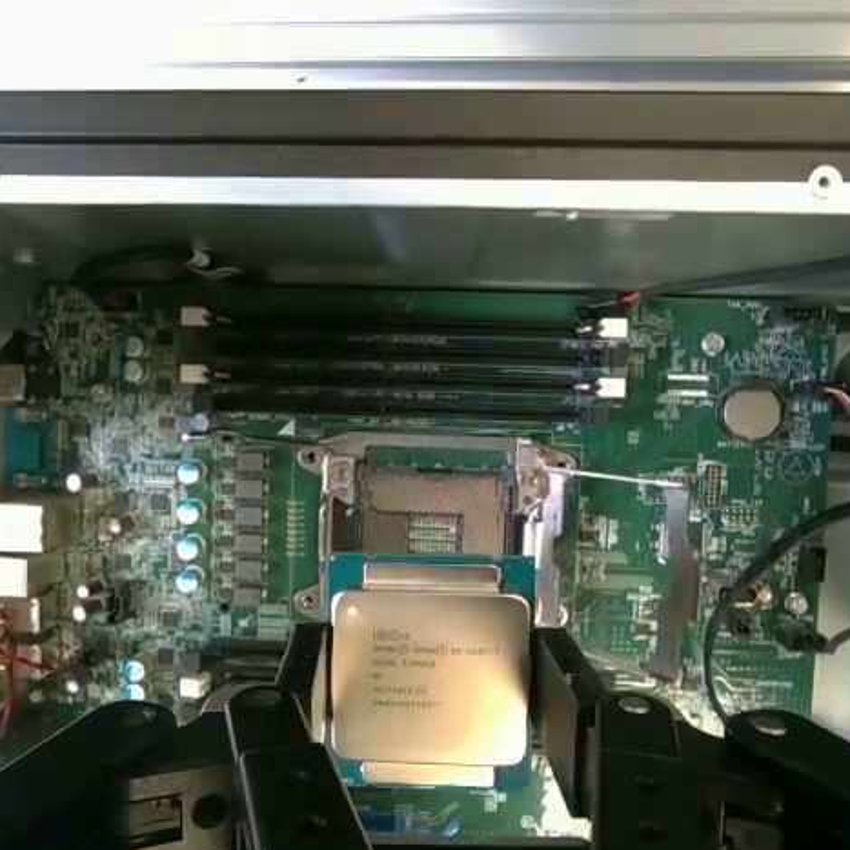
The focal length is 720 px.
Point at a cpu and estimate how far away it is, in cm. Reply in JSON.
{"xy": [428, 677], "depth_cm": 14.1}
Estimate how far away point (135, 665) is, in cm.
27.8
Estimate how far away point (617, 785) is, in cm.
8.2
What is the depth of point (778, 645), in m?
0.268
